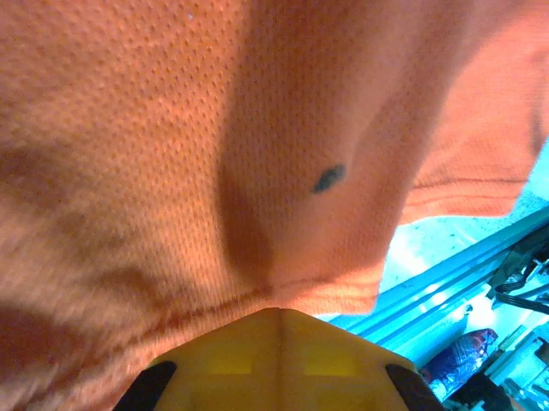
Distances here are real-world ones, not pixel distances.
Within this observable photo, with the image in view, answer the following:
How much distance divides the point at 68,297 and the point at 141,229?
0.021 meters

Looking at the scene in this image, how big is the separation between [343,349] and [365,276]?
45 millimetres

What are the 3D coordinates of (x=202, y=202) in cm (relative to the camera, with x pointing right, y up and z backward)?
(-1.6, 0.1, -7.5)

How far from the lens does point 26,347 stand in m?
0.073

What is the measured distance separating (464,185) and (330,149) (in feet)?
0.263

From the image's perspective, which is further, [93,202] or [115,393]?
[115,393]

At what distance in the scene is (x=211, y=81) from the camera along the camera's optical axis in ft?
0.202

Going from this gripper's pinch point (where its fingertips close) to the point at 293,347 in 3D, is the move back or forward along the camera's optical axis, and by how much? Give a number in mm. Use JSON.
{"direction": "back", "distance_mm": 25}

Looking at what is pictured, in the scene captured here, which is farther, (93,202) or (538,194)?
(538,194)

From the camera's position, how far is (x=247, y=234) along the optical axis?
0.086 m

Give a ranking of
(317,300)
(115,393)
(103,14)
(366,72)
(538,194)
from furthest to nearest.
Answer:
(538,194)
(317,300)
(115,393)
(366,72)
(103,14)

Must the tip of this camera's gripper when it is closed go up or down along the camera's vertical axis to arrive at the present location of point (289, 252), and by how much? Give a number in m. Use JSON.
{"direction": "up", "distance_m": 0.021}

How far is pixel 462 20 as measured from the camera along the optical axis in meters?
0.076

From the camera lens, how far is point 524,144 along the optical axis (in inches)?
5.02

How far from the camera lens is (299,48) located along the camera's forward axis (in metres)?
0.063

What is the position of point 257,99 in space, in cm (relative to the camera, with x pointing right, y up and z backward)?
(-0.3, 2.1, -6.7)

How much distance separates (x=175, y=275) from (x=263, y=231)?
0.96 inches

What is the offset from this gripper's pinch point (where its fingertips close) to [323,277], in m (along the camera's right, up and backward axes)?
(0.015, 0.011, -0.015)

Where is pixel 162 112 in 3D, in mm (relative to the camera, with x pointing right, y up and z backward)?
(-20, 17, -60)

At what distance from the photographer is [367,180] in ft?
0.303

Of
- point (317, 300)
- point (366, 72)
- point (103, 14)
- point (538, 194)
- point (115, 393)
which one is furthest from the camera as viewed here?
point (538, 194)

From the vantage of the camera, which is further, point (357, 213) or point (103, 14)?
point (357, 213)

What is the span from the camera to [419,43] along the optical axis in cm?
7.5

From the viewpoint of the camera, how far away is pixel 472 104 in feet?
0.350

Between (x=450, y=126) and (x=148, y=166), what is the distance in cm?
9.4

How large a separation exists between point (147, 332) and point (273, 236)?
1.64 inches

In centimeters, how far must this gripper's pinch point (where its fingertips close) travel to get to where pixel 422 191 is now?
7.2
